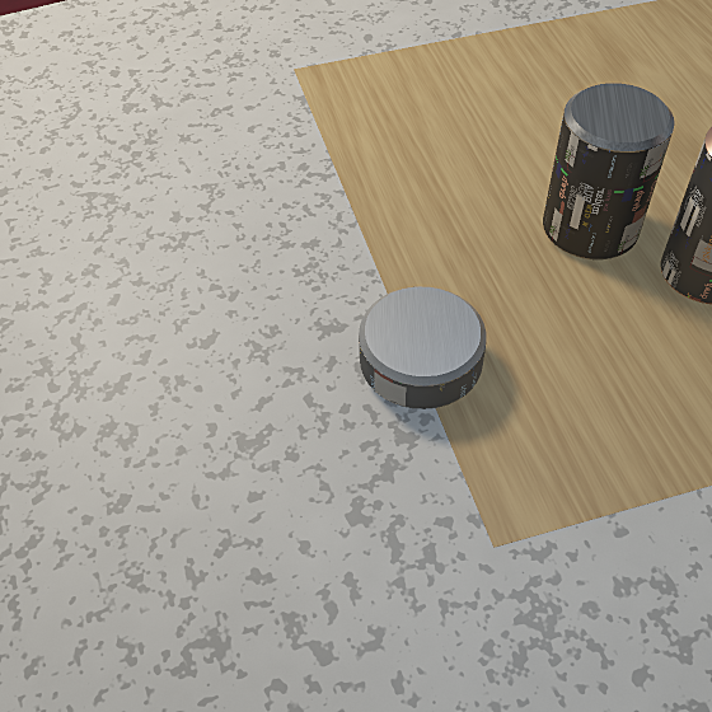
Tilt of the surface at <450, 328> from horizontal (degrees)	0
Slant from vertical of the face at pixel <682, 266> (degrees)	0
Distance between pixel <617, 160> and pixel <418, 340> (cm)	17.9
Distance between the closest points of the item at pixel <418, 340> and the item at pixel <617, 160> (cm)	10.9
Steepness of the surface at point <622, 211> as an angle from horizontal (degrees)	90
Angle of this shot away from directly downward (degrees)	38
